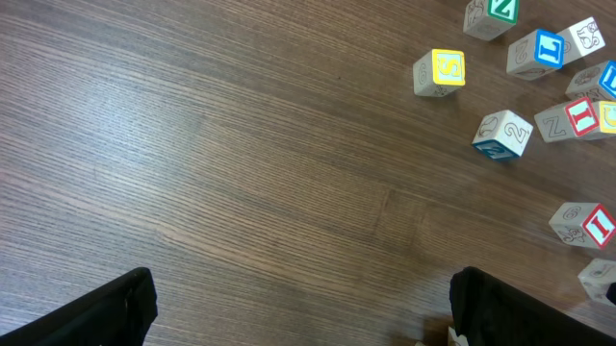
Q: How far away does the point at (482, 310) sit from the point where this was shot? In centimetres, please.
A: ~8.4 cm
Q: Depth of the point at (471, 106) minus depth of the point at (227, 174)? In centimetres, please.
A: ~4.7 cm
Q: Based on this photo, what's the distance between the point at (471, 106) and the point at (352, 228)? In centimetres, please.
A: ~16.2 cm
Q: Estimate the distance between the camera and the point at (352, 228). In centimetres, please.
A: ~26.0 cm
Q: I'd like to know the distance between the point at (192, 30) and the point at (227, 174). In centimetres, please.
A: ~12.0 cm
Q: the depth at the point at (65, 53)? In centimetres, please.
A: ~23.0 cm
